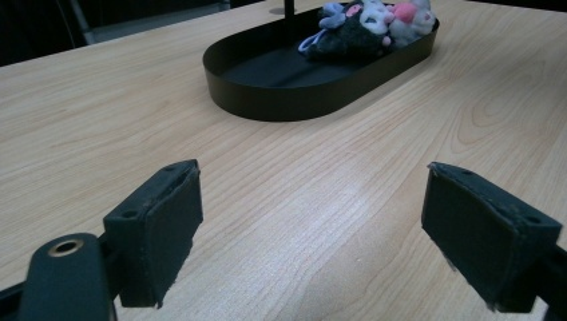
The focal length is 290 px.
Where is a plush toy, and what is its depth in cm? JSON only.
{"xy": [412, 23], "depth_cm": 29.8}
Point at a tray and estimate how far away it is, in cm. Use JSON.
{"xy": [282, 91], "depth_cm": 22.1}
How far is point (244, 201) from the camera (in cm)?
17.6
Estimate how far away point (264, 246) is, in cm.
15.2
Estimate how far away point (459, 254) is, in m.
0.078
